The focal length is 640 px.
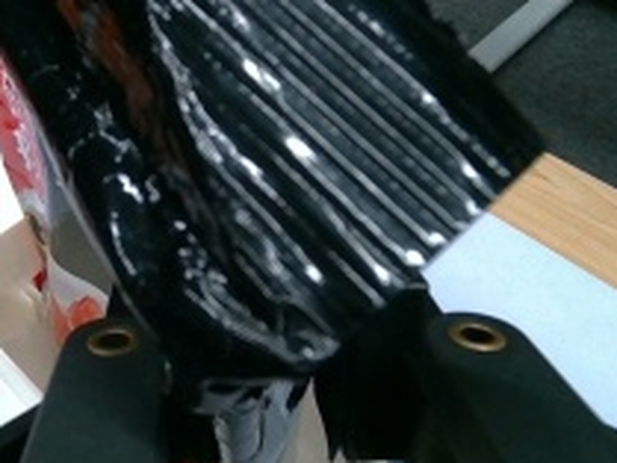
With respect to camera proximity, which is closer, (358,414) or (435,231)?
(435,231)

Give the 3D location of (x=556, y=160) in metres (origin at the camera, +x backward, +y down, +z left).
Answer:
(-0.356, -0.038, -0.126)

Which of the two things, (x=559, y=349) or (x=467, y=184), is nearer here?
(x=467, y=184)

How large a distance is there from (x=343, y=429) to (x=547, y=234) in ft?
0.86

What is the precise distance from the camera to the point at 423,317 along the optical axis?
0.263 feet

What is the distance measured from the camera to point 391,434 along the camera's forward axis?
0.271 ft

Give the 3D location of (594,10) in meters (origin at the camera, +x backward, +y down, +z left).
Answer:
(-1.578, -0.515, -0.652)

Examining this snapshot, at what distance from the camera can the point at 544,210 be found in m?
0.33

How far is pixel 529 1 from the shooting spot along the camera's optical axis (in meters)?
1.57

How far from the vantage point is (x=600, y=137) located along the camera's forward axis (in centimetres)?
133.6

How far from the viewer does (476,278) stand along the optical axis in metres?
0.29

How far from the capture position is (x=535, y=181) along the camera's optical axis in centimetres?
34.3

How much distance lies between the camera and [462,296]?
0.935ft

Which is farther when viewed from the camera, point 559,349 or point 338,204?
point 559,349

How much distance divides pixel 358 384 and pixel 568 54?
1551mm

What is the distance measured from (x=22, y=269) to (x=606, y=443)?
0.20 m

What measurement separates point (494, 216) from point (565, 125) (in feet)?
3.70

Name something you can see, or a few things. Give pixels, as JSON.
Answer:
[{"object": "glossy black packet", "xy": [240, 104]}]
